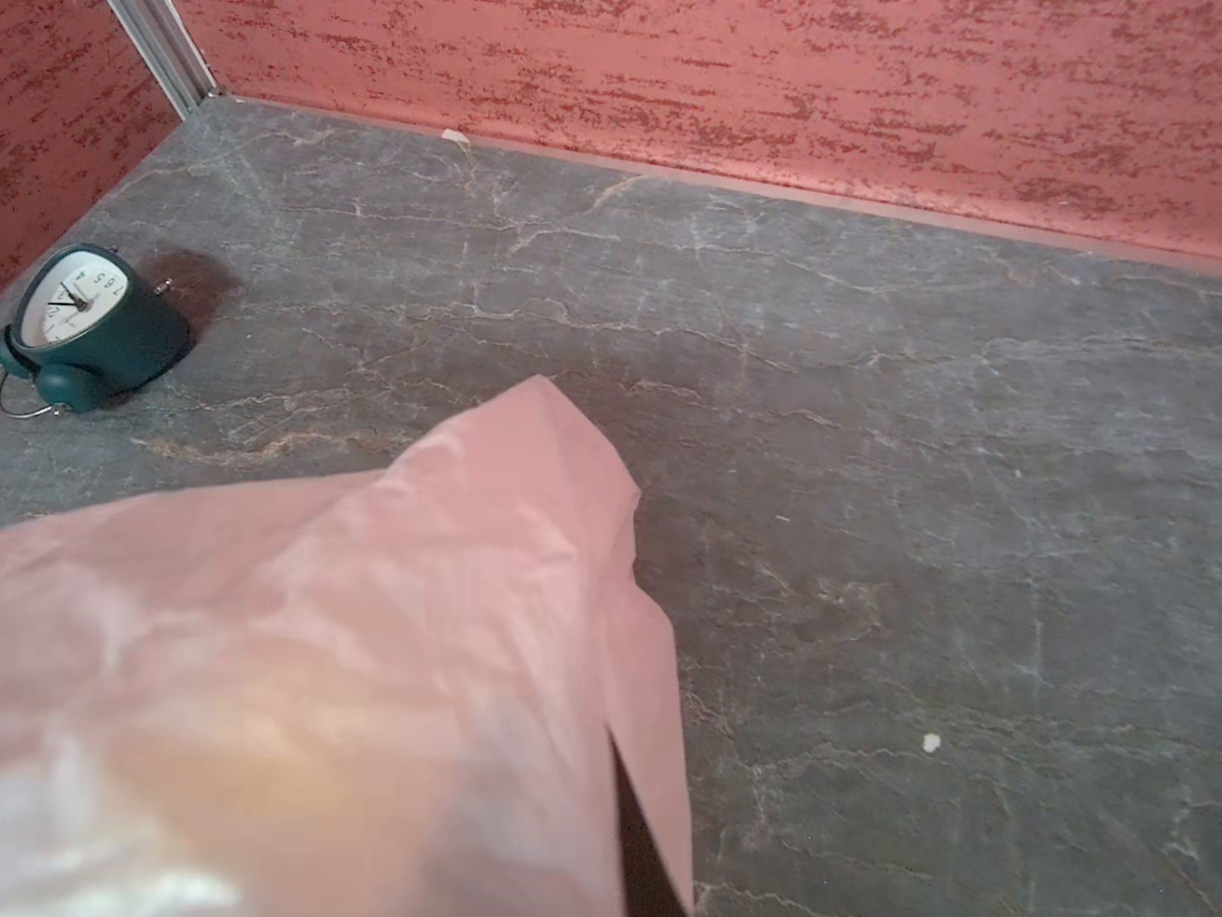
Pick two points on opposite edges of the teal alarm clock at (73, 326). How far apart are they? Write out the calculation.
Physical size ≈ 9.6 cm
Opposite edges: (43, 266), (110, 399)
Size in pixels = √((110 - 43)² + (399 - 266)²) = 149 px
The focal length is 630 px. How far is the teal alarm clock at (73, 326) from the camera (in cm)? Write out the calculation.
Depth = focal length × physical size / size in pixels = 630 × 9.6 / 149 = 40.6 cm
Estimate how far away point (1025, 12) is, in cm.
31.6
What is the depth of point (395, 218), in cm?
47.3
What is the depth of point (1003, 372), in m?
0.33
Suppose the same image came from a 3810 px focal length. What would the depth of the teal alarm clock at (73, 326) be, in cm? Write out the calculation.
Depth = focal length × physical size / size in pixels = 3810 × 9.6 / 149 = 245.5 cm
